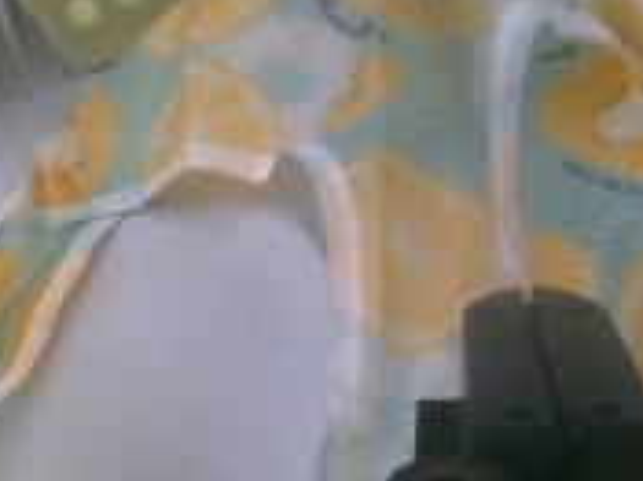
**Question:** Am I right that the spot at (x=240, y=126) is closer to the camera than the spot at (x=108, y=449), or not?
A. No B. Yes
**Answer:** A. No

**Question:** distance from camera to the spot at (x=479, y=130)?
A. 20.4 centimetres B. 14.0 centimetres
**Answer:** A. 20.4 centimetres

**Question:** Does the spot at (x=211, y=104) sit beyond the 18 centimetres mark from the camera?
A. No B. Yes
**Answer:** B. Yes

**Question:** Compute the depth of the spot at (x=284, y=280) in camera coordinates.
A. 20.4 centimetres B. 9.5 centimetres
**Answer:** A. 20.4 centimetres

